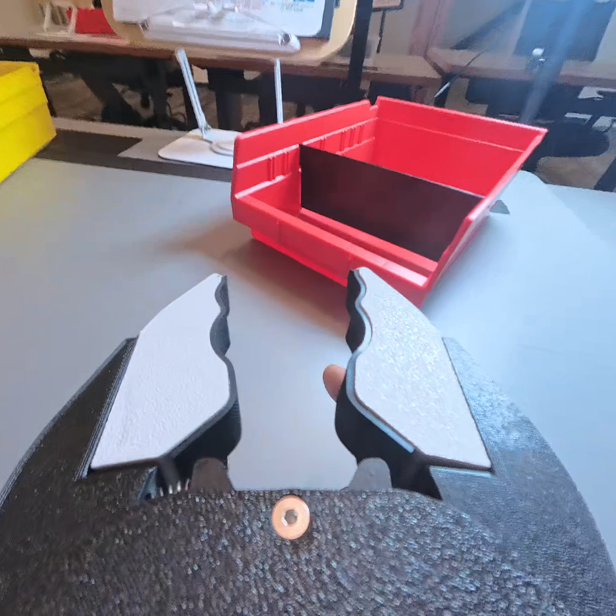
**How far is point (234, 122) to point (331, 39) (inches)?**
78.9 in

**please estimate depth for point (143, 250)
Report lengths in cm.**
31.7 cm

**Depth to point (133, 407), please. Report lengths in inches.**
2.8 in

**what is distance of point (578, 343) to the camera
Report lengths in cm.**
27.4 cm

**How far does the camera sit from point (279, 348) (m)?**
0.244 m

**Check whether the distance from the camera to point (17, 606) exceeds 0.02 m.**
Yes

